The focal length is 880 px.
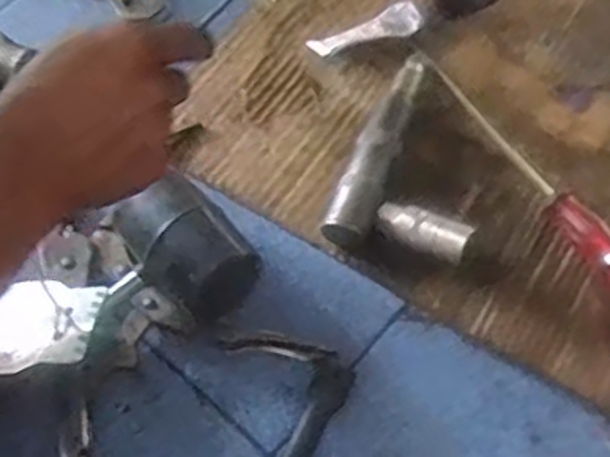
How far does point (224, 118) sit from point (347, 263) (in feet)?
0.484

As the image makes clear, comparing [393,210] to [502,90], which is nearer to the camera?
[393,210]

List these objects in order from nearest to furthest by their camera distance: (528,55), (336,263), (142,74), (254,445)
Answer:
(142,74)
(254,445)
(336,263)
(528,55)

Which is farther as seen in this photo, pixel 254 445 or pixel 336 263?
pixel 336 263

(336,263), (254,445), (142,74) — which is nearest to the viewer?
(142,74)

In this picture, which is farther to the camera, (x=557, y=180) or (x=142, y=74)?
(x=557, y=180)

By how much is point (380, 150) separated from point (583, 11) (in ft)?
0.744

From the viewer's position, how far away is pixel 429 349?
0.562 metres

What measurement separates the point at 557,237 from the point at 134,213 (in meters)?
0.277

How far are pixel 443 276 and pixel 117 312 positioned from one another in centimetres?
20.8

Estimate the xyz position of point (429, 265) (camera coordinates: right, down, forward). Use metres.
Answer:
(0.081, 0.024, 0.573)

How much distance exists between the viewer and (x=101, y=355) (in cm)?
53.9

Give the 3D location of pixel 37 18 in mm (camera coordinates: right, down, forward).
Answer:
(-212, -166, 698)

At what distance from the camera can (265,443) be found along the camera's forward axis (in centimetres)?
53.6

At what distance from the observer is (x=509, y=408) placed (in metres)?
0.545

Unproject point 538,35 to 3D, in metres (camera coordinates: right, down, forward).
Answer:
(0.181, -0.150, 0.675)

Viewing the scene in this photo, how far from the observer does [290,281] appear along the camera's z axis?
1.918ft

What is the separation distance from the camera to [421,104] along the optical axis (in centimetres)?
64.3

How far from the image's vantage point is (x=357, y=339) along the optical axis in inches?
22.21

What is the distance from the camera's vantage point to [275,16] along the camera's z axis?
0.687 m

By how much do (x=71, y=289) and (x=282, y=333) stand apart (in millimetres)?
133

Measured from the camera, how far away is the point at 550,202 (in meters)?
0.592

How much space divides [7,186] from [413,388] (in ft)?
0.902
